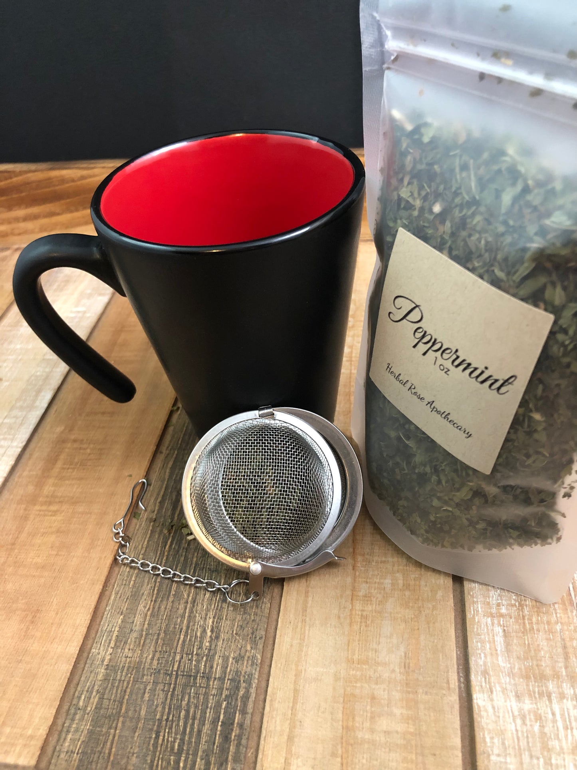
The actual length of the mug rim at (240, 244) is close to 7.7 cm.
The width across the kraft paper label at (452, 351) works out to 5.1 cm.
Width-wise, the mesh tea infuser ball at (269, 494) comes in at 5.7 cm.
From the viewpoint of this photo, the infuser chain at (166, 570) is 24.8 cm away.
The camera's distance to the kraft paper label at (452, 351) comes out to 21.0 cm.
